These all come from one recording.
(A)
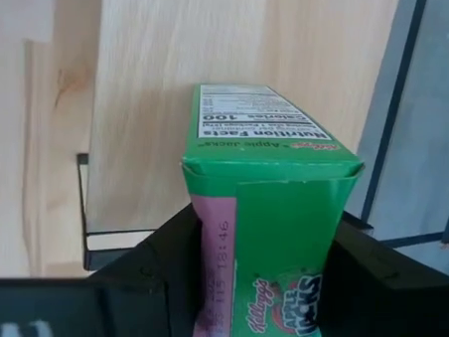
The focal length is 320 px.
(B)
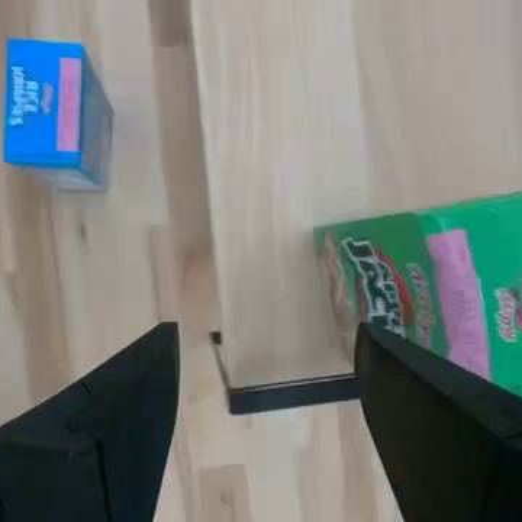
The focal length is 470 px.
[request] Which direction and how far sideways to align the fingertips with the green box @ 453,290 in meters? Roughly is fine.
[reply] 0.06 to the right
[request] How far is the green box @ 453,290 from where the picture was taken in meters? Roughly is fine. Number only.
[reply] 0.14
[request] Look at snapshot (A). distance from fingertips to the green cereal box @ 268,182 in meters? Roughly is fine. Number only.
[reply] 0.04
